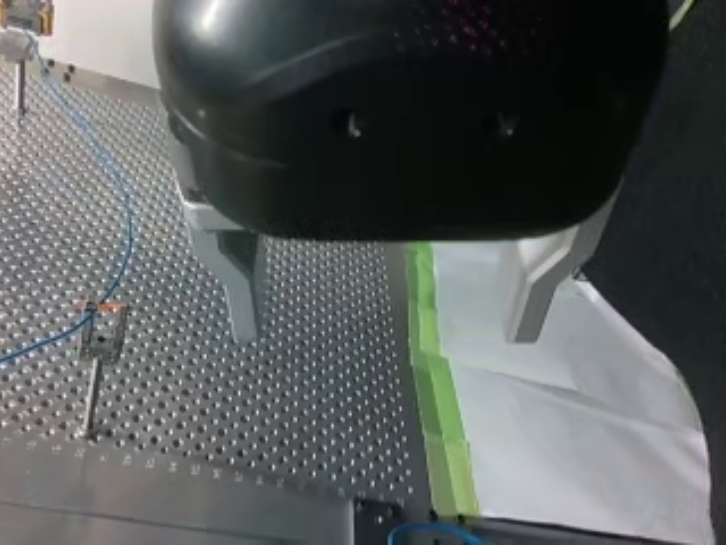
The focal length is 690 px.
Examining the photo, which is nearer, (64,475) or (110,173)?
(64,475)

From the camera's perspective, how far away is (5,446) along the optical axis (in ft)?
1.86

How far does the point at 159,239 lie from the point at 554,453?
522mm

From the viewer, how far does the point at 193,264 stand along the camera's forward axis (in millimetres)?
809

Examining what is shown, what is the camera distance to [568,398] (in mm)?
867

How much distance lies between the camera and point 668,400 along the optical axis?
934 mm

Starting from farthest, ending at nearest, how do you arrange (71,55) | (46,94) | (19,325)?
(71,55), (46,94), (19,325)

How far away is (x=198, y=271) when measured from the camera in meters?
0.81

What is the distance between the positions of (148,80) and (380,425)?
675mm

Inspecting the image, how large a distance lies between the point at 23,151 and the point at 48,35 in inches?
5.69

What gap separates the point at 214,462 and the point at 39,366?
0.19 meters

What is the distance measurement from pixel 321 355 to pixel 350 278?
15.2 centimetres

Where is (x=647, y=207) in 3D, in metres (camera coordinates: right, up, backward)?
(0.412, 0.093, -1.028)

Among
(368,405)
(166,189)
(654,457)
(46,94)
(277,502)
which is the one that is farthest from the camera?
(46,94)

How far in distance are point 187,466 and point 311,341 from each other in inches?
8.70

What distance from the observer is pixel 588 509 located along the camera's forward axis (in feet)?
2.43

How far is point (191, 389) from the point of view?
67.6 cm

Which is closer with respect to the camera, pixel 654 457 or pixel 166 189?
pixel 654 457

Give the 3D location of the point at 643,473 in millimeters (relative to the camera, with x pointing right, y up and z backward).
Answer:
(325, -234, -813)

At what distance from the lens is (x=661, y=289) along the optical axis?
3.251ft

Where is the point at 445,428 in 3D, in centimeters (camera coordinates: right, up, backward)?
(9.1, -17.0, -75.4)

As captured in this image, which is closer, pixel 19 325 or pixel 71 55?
pixel 19 325

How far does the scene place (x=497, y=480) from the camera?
0.73 m
